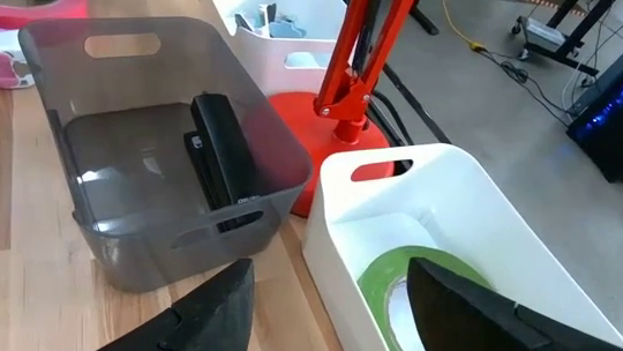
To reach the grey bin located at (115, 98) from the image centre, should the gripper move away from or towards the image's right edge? Away from
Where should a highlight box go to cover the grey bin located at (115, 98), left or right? Left
